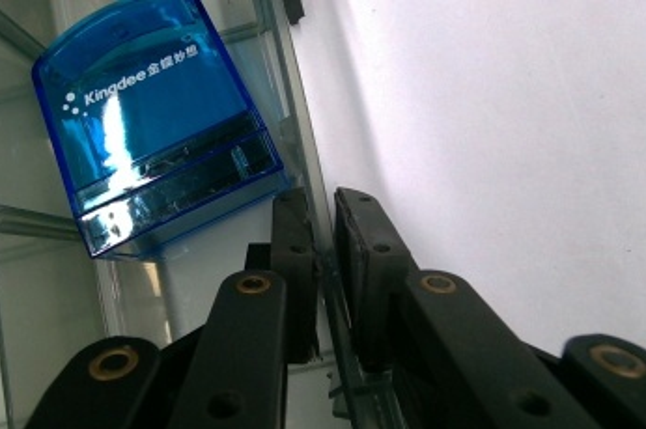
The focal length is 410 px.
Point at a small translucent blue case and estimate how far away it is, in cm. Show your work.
Location: (167, 157)
Endpoints: (58, 165), (238, 77)
Apparent span = sqrt((238 - 58)^2 + (165 - 77)^2) = 200 px
Real span ≈ 4.8 cm
Distance = focal length * real span / apparent span = 410 * 4.8 / 200 = 9.8 cm
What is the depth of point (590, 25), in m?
0.11
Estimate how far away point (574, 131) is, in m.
0.11
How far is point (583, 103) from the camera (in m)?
0.11
